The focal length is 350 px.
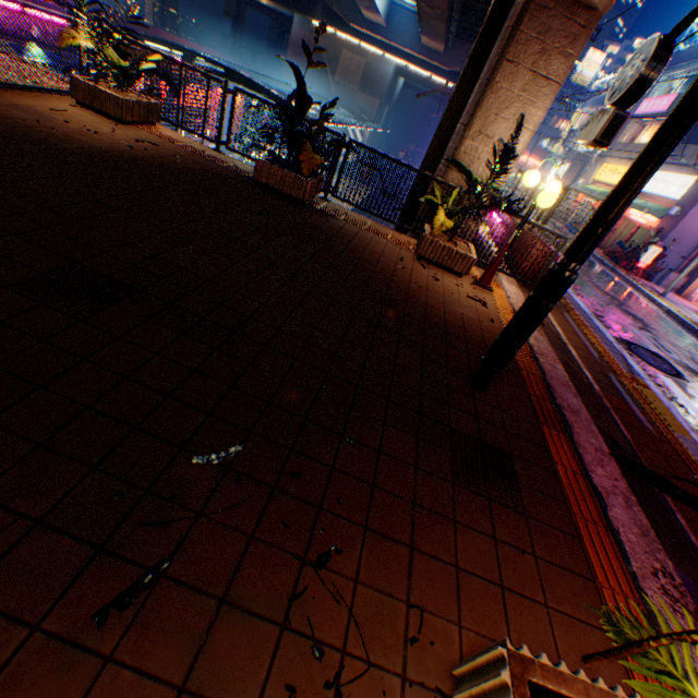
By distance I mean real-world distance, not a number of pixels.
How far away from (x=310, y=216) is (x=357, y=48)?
45743mm

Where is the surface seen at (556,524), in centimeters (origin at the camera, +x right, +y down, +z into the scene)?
(153, 129, 257)

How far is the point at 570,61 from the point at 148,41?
2159 cm

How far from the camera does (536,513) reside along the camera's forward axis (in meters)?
2.58

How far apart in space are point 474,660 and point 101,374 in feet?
8.09

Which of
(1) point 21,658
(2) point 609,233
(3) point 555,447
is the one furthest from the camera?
(2) point 609,233

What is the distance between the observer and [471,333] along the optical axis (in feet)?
15.6

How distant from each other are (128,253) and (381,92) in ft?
157

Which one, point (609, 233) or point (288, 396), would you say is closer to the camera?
point (288, 396)

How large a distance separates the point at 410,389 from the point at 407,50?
3853 centimetres

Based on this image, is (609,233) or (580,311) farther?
(609,233)

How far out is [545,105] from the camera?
6.69m

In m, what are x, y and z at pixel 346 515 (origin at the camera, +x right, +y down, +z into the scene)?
(-0.02, 0.97, 2.03)

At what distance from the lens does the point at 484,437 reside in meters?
3.06

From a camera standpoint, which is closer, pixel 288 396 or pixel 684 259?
pixel 288 396

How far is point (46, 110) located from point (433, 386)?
746cm

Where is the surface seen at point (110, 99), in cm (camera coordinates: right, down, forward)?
(-427, -447, 625)

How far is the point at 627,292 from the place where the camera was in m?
15.3

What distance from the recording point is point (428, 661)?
1.61 meters

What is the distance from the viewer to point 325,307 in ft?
12.7

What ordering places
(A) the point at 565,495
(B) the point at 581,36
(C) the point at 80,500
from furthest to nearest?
(B) the point at 581,36, (A) the point at 565,495, (C) the point at 80,500

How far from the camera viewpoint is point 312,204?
6895 mm

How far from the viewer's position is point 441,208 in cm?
618
